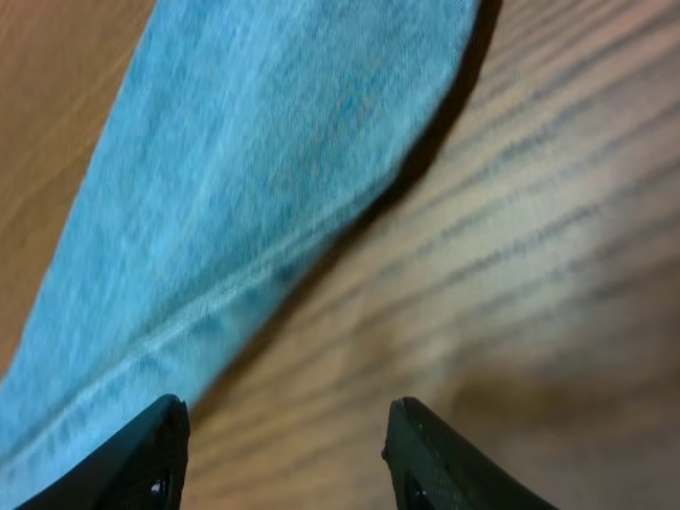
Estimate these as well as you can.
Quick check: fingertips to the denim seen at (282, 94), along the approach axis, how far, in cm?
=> 9.0
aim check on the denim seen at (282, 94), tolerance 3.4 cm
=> No.
